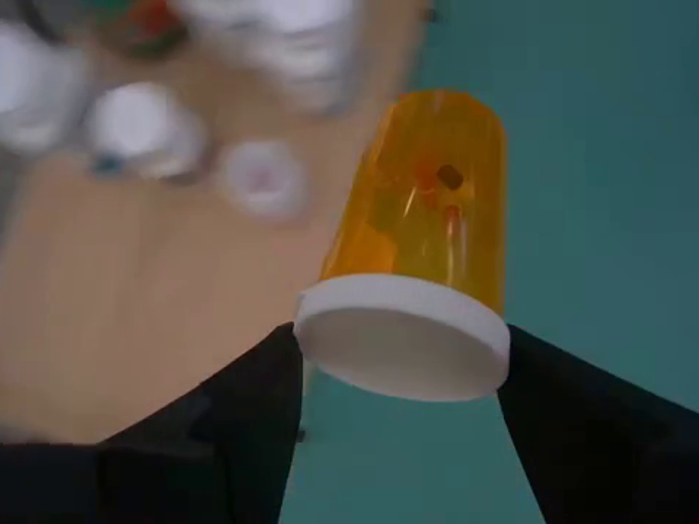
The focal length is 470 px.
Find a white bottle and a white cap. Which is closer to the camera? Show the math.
White bottle: at (10, 79), depth ≈ 19.0 cm
White cap: at (396, 334), depth ≈ 8.7 cm
Compare the depths: 8.7 < 19.0
Closer to the camera: white cap
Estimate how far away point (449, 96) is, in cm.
11.6
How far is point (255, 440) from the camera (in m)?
0.073
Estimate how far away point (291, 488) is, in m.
0.390
